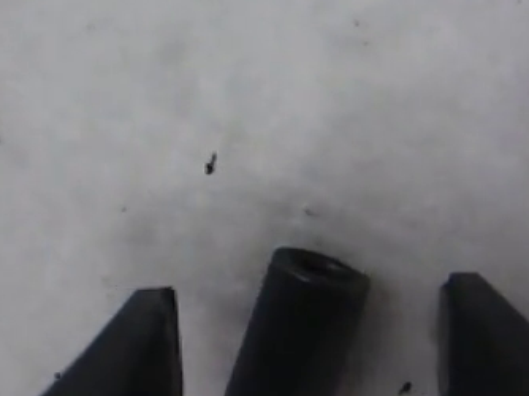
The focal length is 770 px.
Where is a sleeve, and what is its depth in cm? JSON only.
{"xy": [292, 384], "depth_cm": 12.8}
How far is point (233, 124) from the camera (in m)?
0.14
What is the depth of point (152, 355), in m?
0.10
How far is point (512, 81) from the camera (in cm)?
13.9
